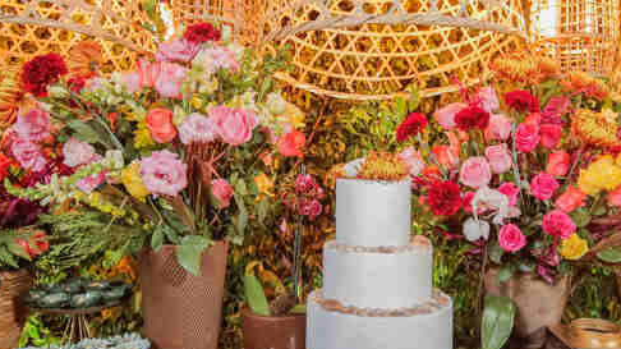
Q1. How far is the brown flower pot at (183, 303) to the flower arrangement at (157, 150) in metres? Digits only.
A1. 0.33

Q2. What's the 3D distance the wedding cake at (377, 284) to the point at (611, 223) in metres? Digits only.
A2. 0.56

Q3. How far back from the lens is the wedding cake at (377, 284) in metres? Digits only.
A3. 1.18

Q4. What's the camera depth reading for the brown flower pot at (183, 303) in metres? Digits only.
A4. 1.37

